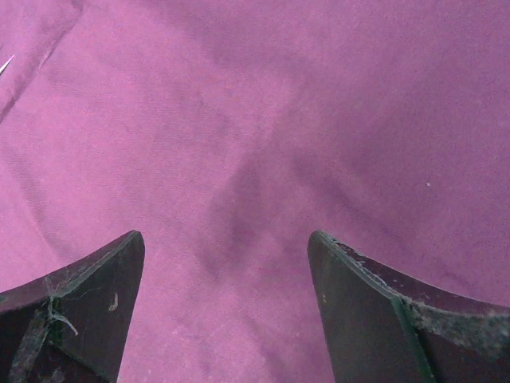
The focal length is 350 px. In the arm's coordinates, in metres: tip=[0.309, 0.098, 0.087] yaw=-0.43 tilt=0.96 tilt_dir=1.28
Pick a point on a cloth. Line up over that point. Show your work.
Cloth: at (227, 125)
Spot straight below the gripper: (251, 232)
Gap right in the image ~ -0.015 m
Gap up in the image ~ 0.072 m
Image right, in the arm's axes = (cos(yaw), sin(yaw)) = (cos(-0.43), sin(-0.43)) = (0.909, -0.417)
Image up, in the arm's axes = (-sin(yaw), cos(yaw)) = (0.417, 0.909)
Move = gap right * image right + gap up * image up = -0.015 * (0.909, -0.417) + 0.072 * (0.417, 0.909) = (0.016, 0.072) m
Goal = tip + move = (0.309, 0.098) + (0.016, 0.072) = (0.325, 0.170) m
Length of the move = sqrt(0.016**2 + 0.072**2) = 0.074 m
Lined up before the move (within 0.02 m)? 0.074 >= 0.02, so no
